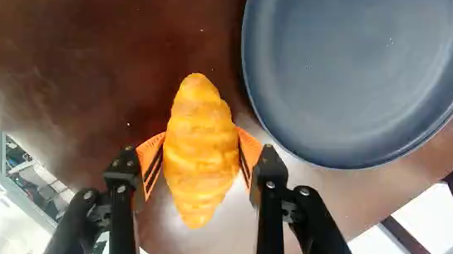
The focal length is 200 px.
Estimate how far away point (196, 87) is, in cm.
15.4
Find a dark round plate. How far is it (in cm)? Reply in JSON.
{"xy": [350, 55], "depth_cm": 18.5}
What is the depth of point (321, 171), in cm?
22.3
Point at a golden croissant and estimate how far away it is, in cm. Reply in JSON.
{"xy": [200, 167], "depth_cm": 14.8}
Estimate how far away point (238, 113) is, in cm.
19.1
